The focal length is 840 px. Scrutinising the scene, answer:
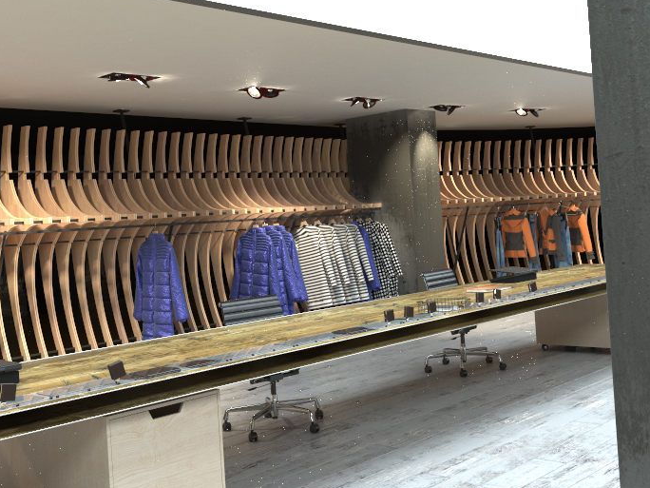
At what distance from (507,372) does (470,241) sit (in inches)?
271

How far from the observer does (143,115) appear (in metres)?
10.3

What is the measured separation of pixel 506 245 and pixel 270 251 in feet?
16.6

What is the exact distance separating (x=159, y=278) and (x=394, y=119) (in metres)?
4.07

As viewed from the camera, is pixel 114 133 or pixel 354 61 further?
pixel 114 133

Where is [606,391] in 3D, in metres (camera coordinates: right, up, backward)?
(2.03, -1.06, -6.02)

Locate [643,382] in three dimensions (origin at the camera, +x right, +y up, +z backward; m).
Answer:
(0.38, -0.16, -0.98)

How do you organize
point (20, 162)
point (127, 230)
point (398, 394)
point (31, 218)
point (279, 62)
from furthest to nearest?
1. point (127, 230)
2. point (20, 162)
3. point (31, 218)
4. point (279, 62)
5. point (398, 394)

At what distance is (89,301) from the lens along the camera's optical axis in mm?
16809

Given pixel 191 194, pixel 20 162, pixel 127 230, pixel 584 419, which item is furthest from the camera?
pixel 191 194

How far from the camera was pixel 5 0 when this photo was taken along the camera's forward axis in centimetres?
505

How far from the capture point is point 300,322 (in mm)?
5128

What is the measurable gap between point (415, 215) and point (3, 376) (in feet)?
26.2

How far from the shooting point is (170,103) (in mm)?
9467

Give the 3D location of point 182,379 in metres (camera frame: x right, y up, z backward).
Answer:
(-0.65, -0.62, -3.98)

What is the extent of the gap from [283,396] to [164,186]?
3.97 m

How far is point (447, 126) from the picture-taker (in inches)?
534

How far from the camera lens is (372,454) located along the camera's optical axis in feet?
16.1

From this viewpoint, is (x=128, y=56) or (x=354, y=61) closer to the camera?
(x=128, y=56)

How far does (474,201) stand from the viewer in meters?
12.7

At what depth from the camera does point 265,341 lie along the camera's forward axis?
444cm

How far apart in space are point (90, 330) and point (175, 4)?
4.74 meters

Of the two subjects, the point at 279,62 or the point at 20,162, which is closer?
the point at 279,62
